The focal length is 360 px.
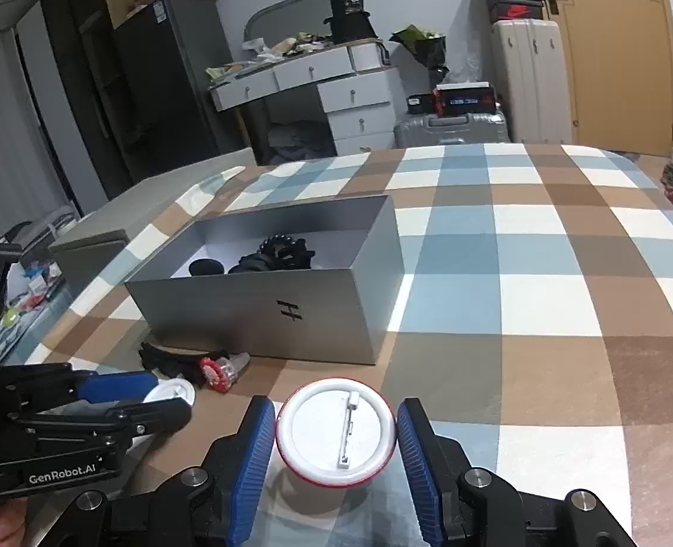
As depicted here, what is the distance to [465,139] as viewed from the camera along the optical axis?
133.3cm

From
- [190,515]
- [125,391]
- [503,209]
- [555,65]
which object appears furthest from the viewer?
[555,65]

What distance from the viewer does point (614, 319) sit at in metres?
0.176

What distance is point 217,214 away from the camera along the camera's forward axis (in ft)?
1.757

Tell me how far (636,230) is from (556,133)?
4.693 ft

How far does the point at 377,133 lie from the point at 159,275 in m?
1.618

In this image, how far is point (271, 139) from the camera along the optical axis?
6.637 ft

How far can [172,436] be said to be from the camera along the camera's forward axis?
187mm

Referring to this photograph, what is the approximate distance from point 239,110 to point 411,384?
2.100 meters

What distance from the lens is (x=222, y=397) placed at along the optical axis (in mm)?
207

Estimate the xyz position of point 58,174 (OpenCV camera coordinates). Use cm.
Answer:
(-243.2, -94.9, 244.5)

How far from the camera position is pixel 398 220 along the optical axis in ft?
1.168

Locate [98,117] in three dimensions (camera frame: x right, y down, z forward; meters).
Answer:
(-1.765, -1.221, 2.134)

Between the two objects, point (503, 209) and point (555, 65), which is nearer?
point (503, 209)

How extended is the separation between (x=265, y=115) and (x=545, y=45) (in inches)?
67.28

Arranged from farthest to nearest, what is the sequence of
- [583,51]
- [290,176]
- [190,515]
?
[583,51], [290,176], [190,515]

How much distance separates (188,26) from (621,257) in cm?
230.8

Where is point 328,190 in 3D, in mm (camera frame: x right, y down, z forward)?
(-11, -113, 487)

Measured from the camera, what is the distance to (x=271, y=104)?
2165mm

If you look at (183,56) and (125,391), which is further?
(183,56)

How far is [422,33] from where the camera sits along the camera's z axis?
1.494m

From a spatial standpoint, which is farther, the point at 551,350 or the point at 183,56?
the point at 183,56

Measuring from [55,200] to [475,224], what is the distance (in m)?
3.640
